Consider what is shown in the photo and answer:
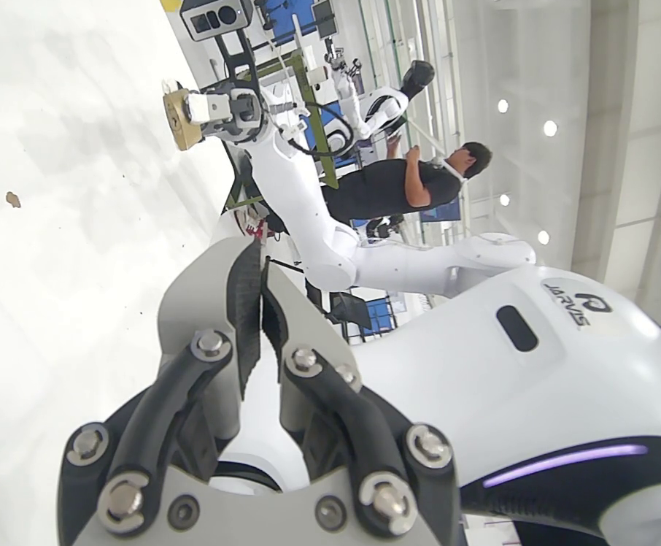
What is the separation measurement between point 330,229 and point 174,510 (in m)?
0.595

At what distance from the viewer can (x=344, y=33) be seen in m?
5.346

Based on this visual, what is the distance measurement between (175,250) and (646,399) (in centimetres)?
54.1

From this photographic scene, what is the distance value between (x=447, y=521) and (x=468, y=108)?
647.9cm

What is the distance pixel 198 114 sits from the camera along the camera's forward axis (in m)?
0.277

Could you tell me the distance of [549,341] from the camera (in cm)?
38.5

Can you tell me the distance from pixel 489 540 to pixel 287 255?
325.1 centimetres

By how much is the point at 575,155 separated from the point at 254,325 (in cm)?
622.0

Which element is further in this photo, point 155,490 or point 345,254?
point 345,254

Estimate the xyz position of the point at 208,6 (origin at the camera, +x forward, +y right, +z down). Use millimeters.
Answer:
(312, -115, -260)

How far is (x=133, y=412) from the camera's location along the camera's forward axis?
0.250ft

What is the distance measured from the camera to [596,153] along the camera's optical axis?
498.7 cm

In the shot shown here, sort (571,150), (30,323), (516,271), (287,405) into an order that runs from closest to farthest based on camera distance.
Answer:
(287,405) < (30,323) < (516,271) < (571,150)

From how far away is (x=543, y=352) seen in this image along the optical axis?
38.2cm

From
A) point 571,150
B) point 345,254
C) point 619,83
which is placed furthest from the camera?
point 571,150

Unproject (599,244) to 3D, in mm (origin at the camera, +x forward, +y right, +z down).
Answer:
(5444, 3791, -409)

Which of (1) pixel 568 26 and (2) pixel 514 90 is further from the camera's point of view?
(2) pixel 514 90

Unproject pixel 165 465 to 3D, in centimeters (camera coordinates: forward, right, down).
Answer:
(6.3, -3.1, 3.8)

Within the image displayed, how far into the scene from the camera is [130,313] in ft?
1.174

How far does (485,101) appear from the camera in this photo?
217.37 inches

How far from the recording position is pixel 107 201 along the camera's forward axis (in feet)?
1.171

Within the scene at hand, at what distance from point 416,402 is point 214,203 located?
49.5 cm

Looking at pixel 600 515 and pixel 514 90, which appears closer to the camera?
pixel 600 515
